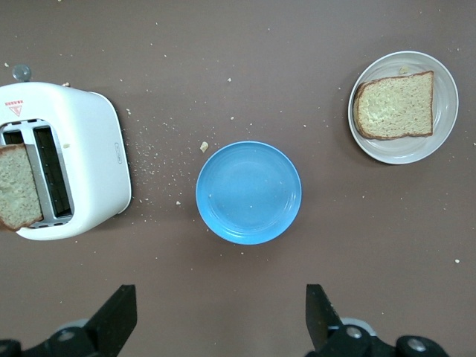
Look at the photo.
1. Looking at the blue plate at column 249, row 193, how wide is it (cm)? Answer in JSON.
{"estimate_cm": 19.8}
2. Distance of the blue plate at column 249, row 193 from the lens (cm)? Answer in JSON.
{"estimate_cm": 55.8}
